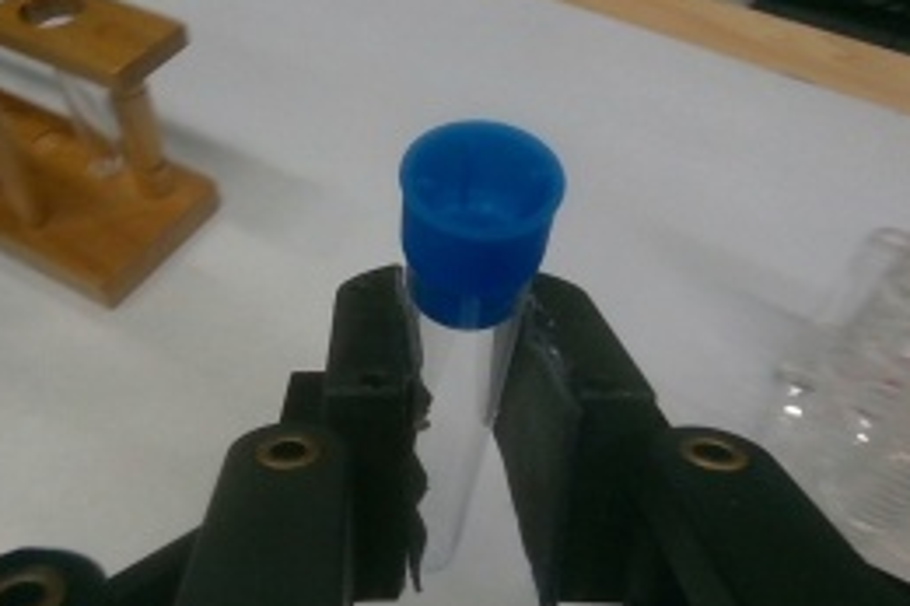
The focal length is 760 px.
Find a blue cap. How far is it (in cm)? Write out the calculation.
Position in the image: (481, 173)
Edge pixels: (404, 224), (547, 224)
Span in the image = 547 - 404 = 143 px
Actual span ≈ 1.2 cm
Distance from the camera = focal length · actual span / span in the image = 760 · 1.2 / 143 = 6.4 cm
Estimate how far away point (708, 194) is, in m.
0.33
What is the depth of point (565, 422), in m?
0.08
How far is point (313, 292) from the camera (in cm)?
29.3
